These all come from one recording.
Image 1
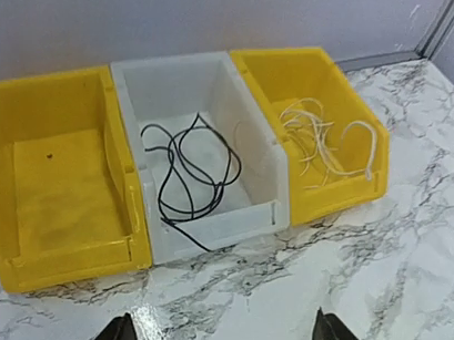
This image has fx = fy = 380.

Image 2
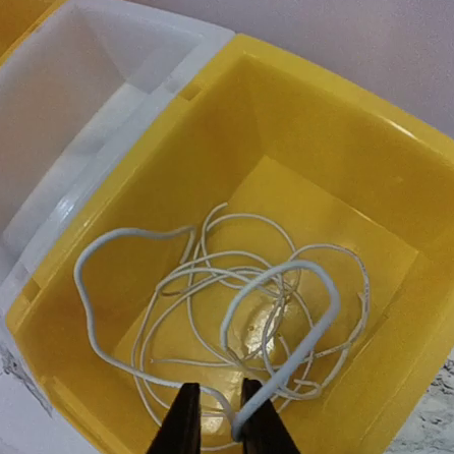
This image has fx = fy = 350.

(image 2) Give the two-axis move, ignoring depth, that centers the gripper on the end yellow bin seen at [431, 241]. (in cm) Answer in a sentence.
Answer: The offset is 9.4cm to the right and 1.8cm up.
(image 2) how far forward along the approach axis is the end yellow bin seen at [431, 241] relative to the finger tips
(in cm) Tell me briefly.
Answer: Something like 5.7cm.
